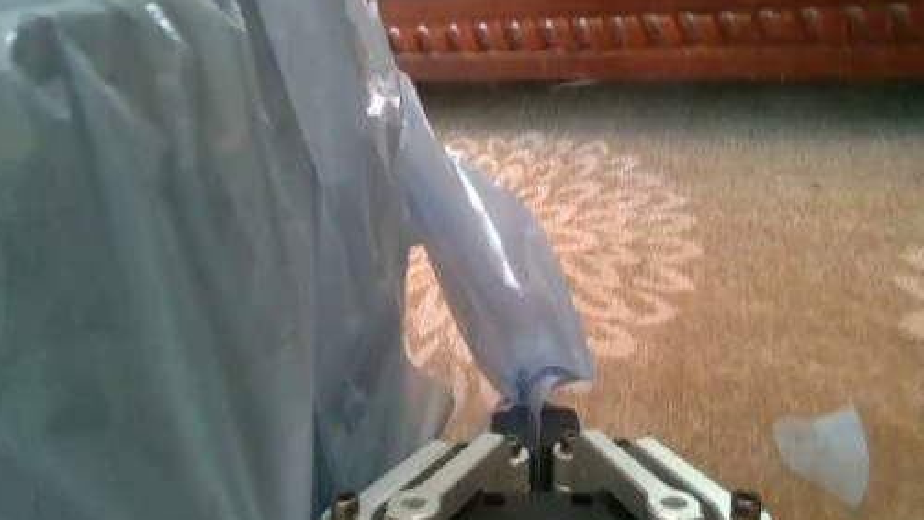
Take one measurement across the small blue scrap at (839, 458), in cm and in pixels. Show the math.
True size ≈ 5.0 cm
Opposite edges: (787, 467), (869, 454)
Size in the image = √((869 − 787)² + (467 − 454)²) = 83 px
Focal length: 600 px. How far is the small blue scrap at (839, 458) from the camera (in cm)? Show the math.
Distance = focal length × true size / size in the image = 600 × 5.0 / 83 = 36.1 cm
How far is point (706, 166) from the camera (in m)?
0.67
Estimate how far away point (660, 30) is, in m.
0.65
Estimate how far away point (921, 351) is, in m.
0.42
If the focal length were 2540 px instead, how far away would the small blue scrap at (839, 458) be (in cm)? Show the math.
Distance = focal length × true size / size in the image = 2540 × 5.0 / 83 = 153.0 cm
